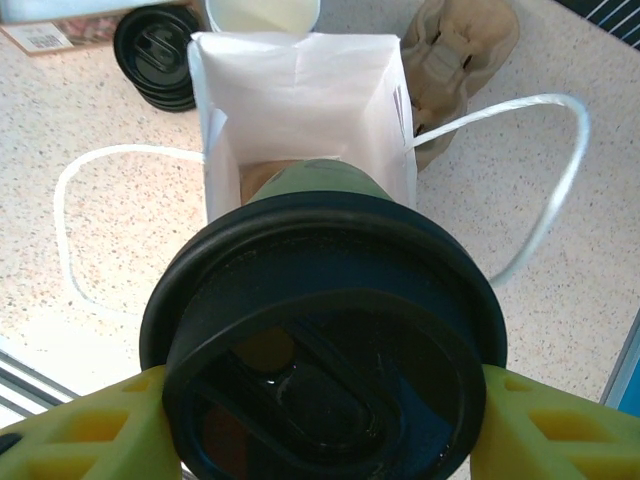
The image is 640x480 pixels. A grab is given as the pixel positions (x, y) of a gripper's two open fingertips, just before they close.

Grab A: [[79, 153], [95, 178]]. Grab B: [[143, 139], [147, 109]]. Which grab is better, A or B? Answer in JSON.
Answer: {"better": "A", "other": "misses"}

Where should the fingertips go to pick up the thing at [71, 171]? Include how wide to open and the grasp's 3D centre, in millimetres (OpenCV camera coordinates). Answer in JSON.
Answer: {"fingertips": [[120, 140], [124, 163]], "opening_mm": 29, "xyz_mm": [-227, -105, 445]}

